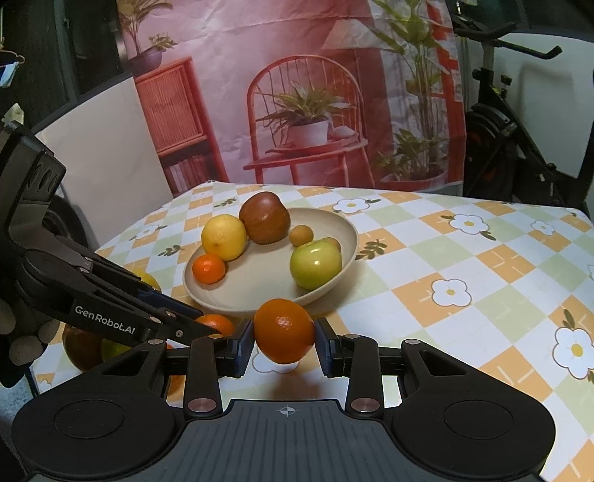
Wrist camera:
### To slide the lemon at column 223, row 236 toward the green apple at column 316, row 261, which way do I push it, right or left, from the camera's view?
right

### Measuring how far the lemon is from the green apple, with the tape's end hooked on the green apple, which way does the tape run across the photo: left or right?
left

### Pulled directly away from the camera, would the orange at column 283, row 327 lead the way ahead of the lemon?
no

